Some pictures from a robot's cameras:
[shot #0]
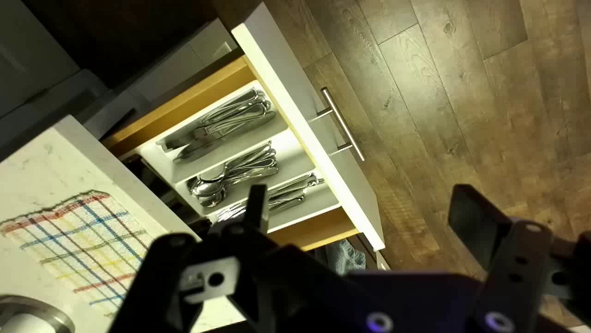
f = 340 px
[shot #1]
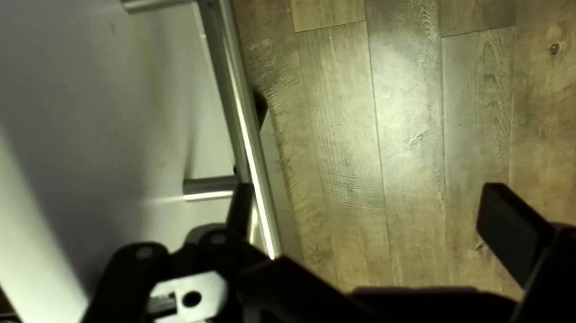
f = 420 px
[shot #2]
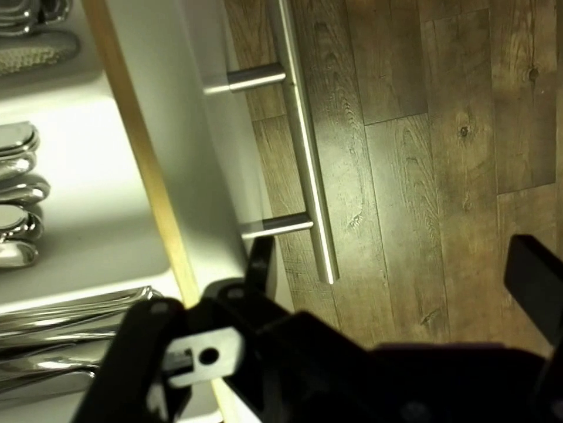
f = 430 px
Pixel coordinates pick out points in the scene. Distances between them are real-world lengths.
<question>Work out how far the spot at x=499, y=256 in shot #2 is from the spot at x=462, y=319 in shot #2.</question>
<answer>Just about 8.1 in.</answer>
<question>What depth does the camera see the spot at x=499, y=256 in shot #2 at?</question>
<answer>The spot at x=499, y=256 in shot #2 sits about 42.9 in away.</answer>
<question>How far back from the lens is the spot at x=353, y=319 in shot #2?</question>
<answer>About 45.1 in from the camera.</answer>
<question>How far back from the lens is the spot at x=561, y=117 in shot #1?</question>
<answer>36.4 in.</answer>
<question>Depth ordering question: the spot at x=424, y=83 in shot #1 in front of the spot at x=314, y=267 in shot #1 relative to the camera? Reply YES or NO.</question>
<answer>YES</answer>
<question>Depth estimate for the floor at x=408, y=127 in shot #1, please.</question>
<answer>Around 37.6 in.</answer>
